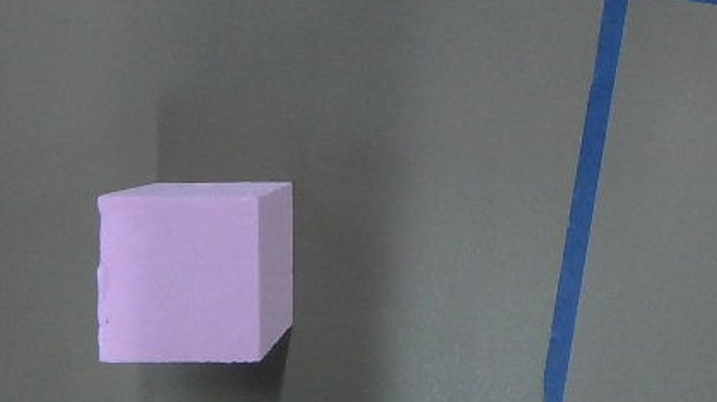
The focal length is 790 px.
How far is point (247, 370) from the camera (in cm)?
35.9
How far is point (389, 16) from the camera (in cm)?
34.9
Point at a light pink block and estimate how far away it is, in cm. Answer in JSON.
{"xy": [195, 255], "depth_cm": 28.9}
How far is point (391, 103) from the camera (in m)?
0.351
